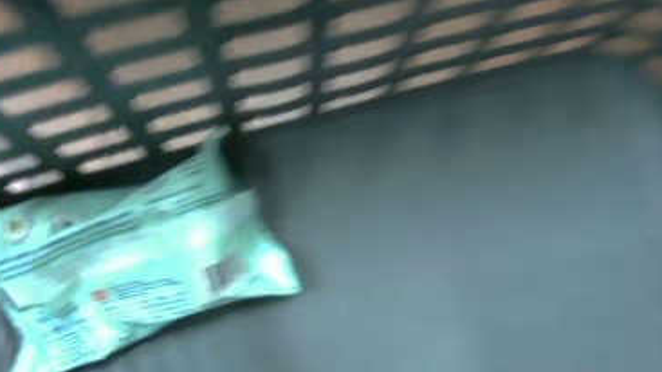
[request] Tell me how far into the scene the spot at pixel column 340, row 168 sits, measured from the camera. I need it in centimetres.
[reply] roughly 28.7 centimetres
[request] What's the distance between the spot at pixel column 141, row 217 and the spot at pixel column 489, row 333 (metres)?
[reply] roughly 0.170 metres
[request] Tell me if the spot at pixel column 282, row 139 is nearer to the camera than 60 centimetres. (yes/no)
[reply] yes
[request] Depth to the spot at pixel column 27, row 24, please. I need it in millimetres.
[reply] roughly 157 millimetres
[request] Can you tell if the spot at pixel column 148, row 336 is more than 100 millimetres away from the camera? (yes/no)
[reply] yes
